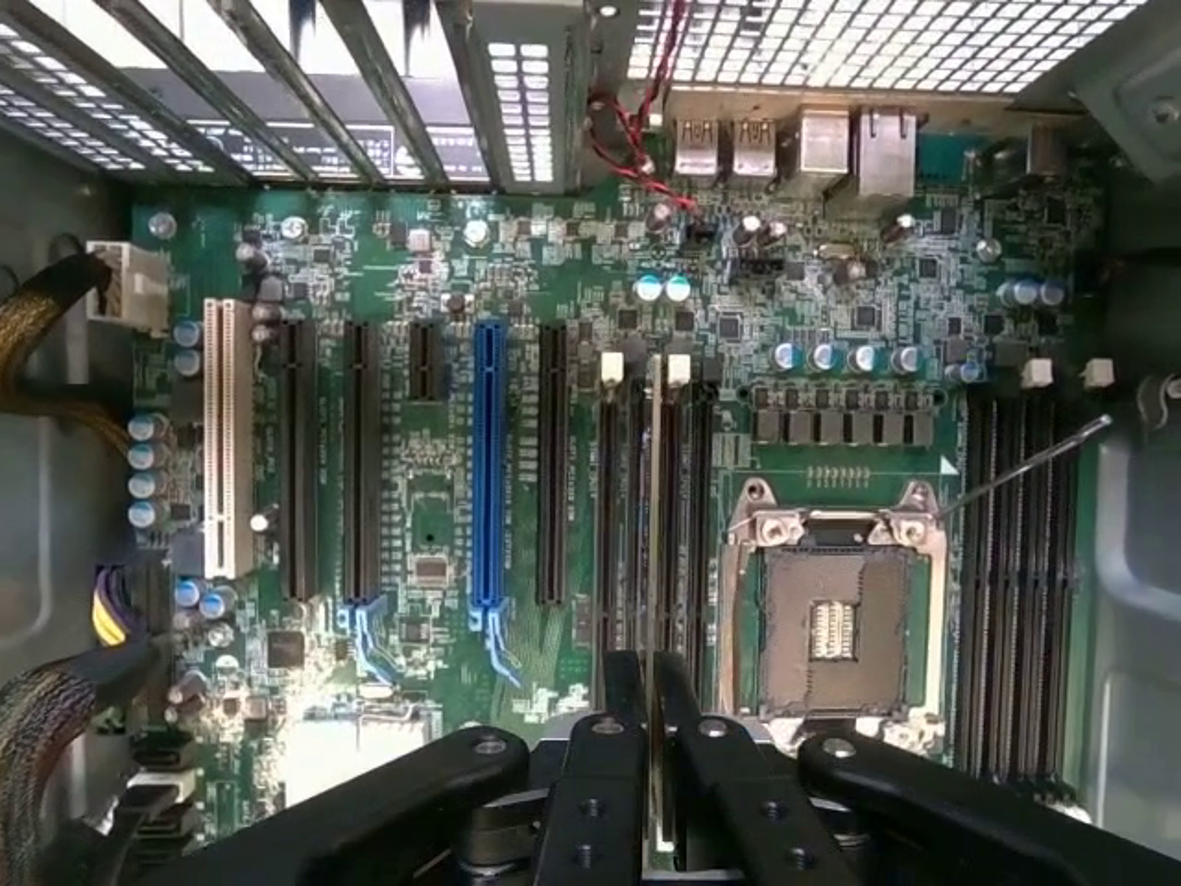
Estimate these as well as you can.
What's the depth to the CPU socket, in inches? 9.6 inches
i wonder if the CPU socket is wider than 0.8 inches Yes
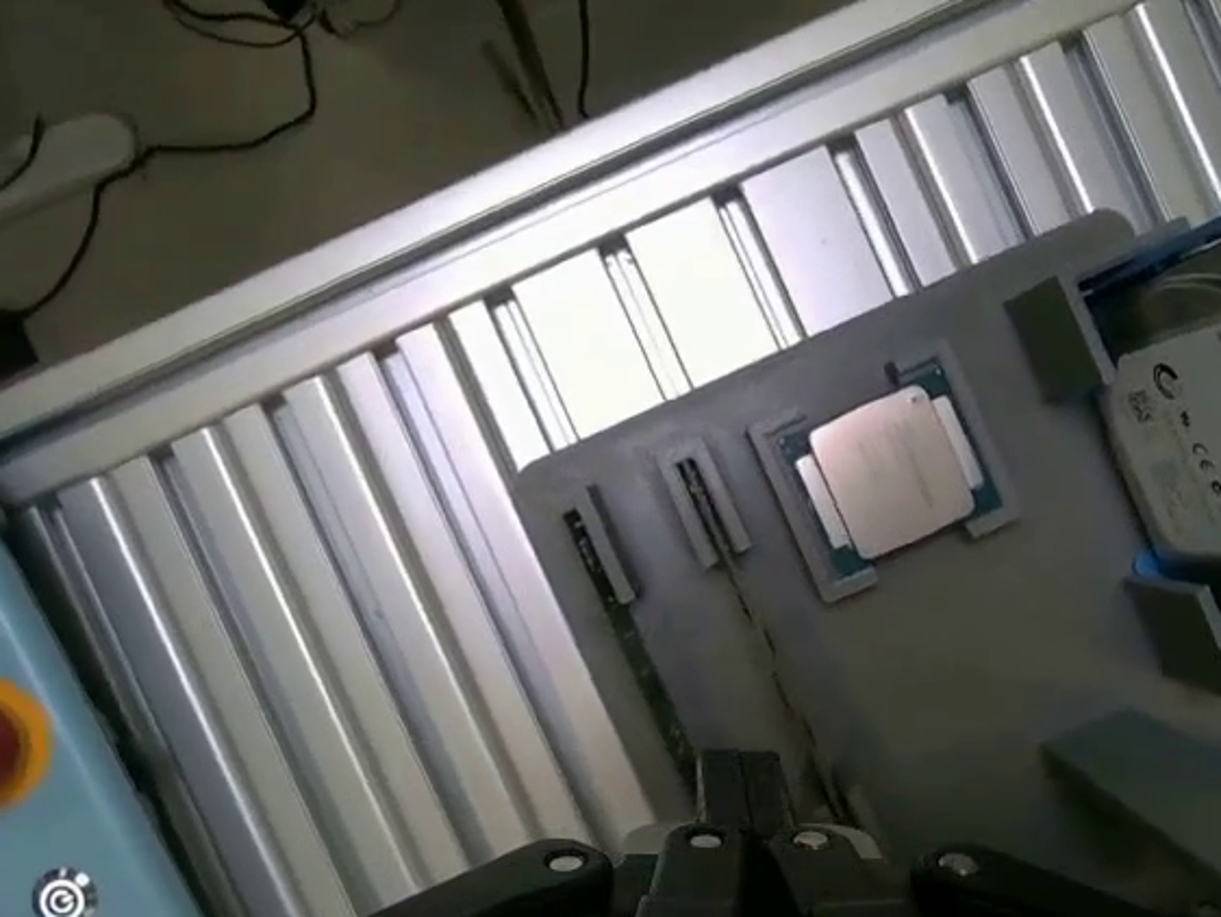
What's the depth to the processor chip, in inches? 9.8 inches
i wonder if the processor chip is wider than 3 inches No
